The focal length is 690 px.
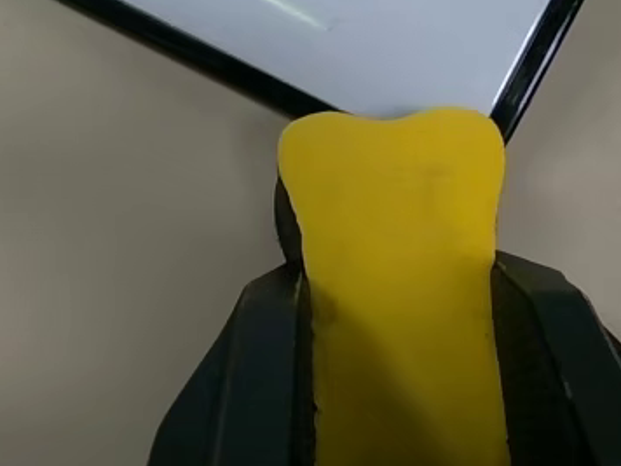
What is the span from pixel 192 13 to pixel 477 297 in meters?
0.061

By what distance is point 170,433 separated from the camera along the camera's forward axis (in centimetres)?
6.7

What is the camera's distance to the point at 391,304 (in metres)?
0.089

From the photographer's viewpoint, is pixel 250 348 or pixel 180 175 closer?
pixel 250 348

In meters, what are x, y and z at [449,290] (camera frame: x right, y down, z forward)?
(0.018, 0.008, 0.090)

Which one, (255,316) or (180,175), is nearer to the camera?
(255,316)

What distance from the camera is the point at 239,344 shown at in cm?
7.3

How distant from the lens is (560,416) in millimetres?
67

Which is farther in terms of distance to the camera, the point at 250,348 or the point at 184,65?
the point at 184,65

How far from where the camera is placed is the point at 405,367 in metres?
0.087

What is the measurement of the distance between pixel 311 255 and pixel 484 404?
29 millimetres

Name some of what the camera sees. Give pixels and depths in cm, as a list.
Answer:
- eraser (400,325): 8.8 cm

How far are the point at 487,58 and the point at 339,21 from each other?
0.077 ft

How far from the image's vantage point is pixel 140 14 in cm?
10.8

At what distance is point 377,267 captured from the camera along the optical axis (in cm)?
9.1

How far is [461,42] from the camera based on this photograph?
0.104 meters

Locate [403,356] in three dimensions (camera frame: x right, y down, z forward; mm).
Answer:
(12, 16, 87)
